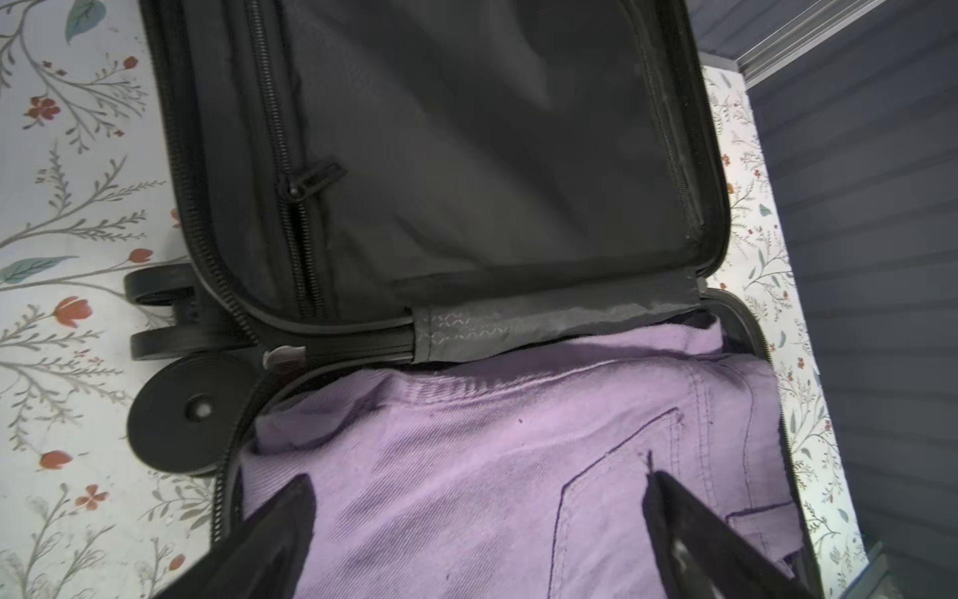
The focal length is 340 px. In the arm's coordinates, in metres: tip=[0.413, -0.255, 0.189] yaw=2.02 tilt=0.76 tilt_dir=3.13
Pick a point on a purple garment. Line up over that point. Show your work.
Purple garment: pixel (477, 470)
Going straight down, the gripper lands at: (420, 448)
Gap right in the image: about 0.033 m
Gap up in the image: about -0.015 m
Image right, in the arm's axes = (cos(yaw), sin(yaw)) = (cos(2.02), sin(2.02)) = (-0.434, 0.901)
Image up, in the arm's axes = (-sin(yaw), cos(yaw)) = (-0.901, -0.434)
Move = gap right * image right + gap up * image up = 0.033 * (-0.434, 0.901) + (-0.015) * (-0.901, -0.434) = (-0.001, 0.036) m
Goal = tip + move = (0.413, -0.255) + (-0.001, 0.036) = (0.412, -0.219) m
Distance to move = sqrt((-0.001)^2 + 0.036^2) = 0.036 m
Lined up already (within 0.02 m)? 0.036 >= 0.02, so no
